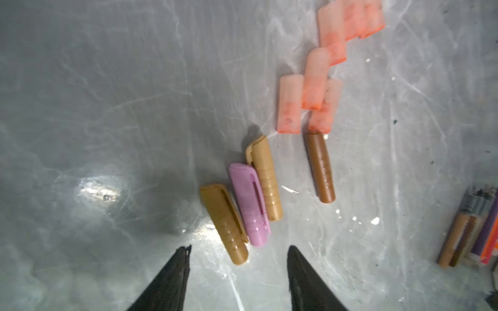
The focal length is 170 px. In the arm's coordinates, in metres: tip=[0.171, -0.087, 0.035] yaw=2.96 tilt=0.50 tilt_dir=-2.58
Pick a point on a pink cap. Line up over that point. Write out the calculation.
Pink cap: at (244, 179)
Spot straight below the gripper: (225, 237)
Gap right in the image ≈ 0.014 m
Gap up in the image ≈ 0.034 m
Image right, in the arm's axes = (cos(yaw), sin(yaw)) = (cos(2.96), sin(2.96)) = (-0.984, 0.181)
Image up, in the arm's axes = (-sin(yaw), cos(yaw)) = (-0.181, -0.984)
Move = gap right * image right + gap up * image up = 0.014 * (-0.984, 0.181) + 0.034 * (-0.181, -0.984) = (-0.020, -0.031) m
Goal = tip + move = (0.171, -0.087) + (-0.020, -0.031) = (0.151, -0.118) m
Length of the move = sqrt((-0.020)^2 + (-0.031)^2) = 0.037 m
Lined up already (within 0.02 m)? 0.037 >= 0.02, so no
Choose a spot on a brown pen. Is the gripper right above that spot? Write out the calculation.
Brown pen: at (315, 141)
Spot straight below the gripper: (225, 237)
Gap right in the image ≈ 0.071 m
Gap up in the image ≈ 0.056 m
Image right, in the arm's axes = (cos(yaw), sin(yaw)) = (cos(2.96), sin(2.96)) = (-0.984, 0.181)
Image up, in the arm's axes = (-sin(yaw), cos(yaw)) = (-0.181, -0.984)
Move = gap right * image right + gap up * image up = 0.071 * (-0.984, 0.181) + 0.056 * (-0.181, -0.984) = (-0.080, -0.042) m
Goal = tip + move = (0.171, -0.087) + (-0.080, -0.042) = (0.091, -0.129) m
Length of the move = sqrt((-0.080)^2 + (-0.042)^2) = 0.090 m
Lined up (within 0.02 m)? 0.090 >= 0.02, so no
